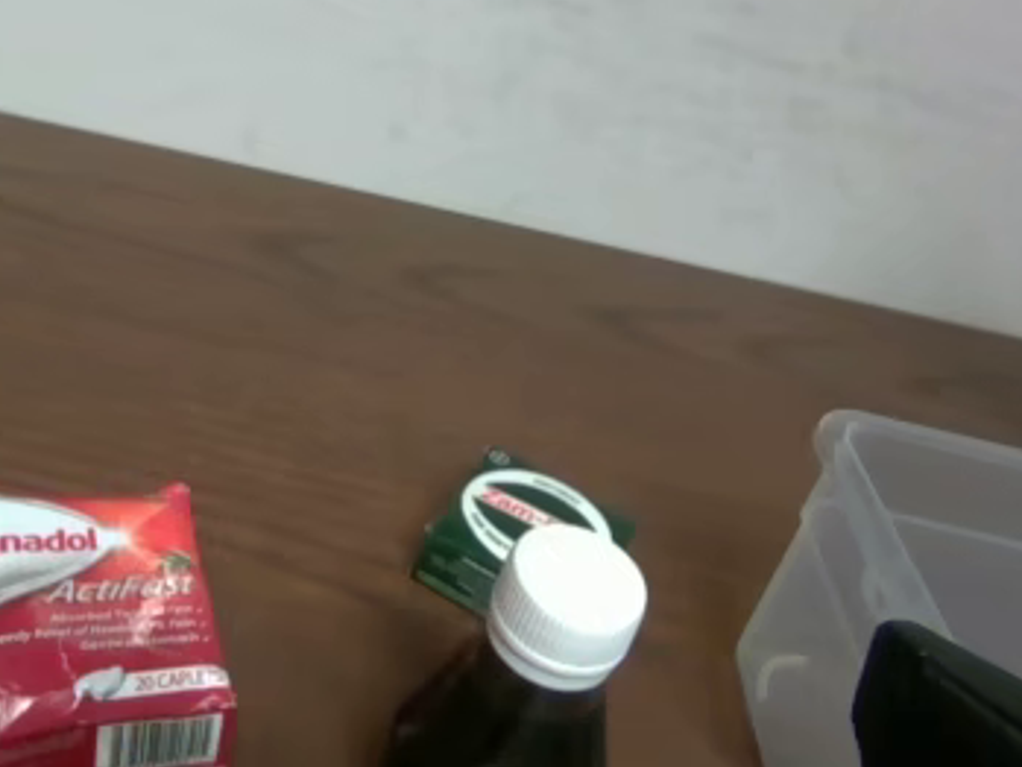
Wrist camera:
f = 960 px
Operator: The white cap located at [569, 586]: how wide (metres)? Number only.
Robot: 0.029
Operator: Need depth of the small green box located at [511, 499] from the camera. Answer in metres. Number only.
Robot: 0.348
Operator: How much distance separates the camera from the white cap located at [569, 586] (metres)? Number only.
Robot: 0.195
